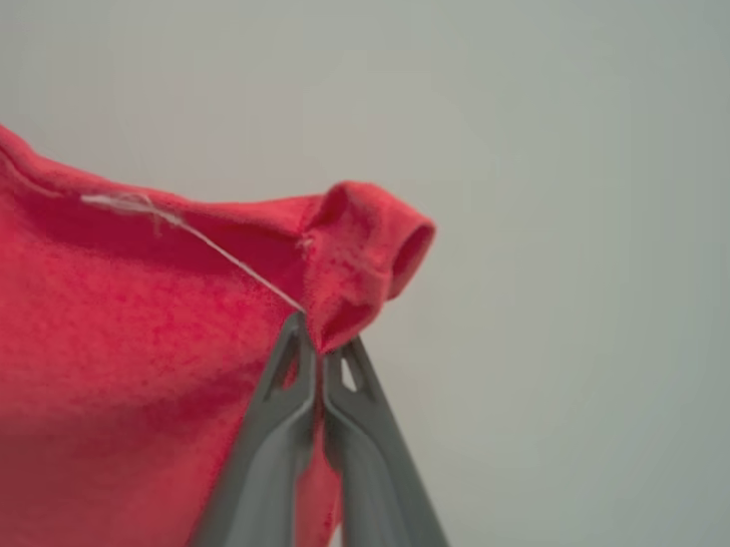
Q: Work out how far the point at x=676, y=137 is from the camera's viewpoint.
A: 283mm B: 163mm
A: A
Q: Range to the point at x=542, y=394?
A: 157mm B: 309mm
A: B
Q: please estimate depth for the point at x=687, y=422
A: 298mm B: 508mm C: 866mm
A: A
Q: If I'm looking through this camera, how far away is the point at x=526, y=330?
A: 917mm B: 1592mm C: 304mm D: 528mm
A: C
Q: Estimate depth: the point at x=676, y=422.
A: 177mm B: 299mm C: 507mm
A: B
Q: please estimate depth for the point at x=329, y=86
A: 146mm B: 281mm
A: B
